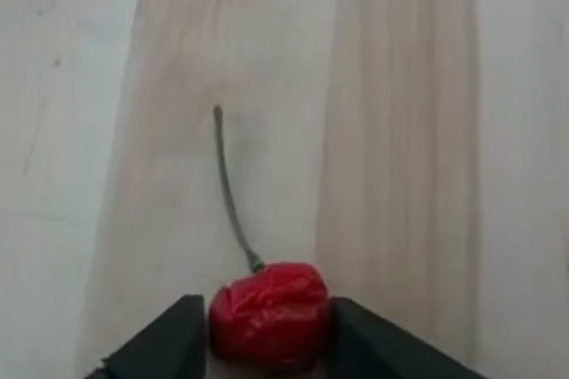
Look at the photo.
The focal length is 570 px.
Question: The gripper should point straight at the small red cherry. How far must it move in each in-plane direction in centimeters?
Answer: left: 0.1 cm and up: 0.5 cm

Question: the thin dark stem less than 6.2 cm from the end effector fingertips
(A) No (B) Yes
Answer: (B)

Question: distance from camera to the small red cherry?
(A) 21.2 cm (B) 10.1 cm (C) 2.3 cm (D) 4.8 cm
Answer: (B)

